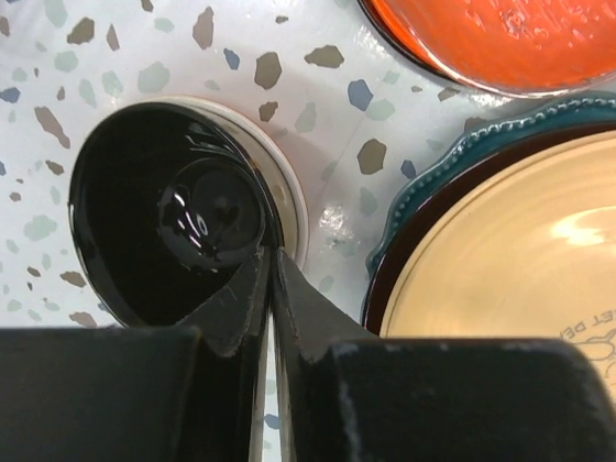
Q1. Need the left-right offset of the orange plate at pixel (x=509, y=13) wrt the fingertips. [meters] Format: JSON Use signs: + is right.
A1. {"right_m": 0.101}

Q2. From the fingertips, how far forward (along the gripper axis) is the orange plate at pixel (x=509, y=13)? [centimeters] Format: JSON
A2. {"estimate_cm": 9.6}

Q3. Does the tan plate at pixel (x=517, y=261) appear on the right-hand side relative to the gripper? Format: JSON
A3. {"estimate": true}

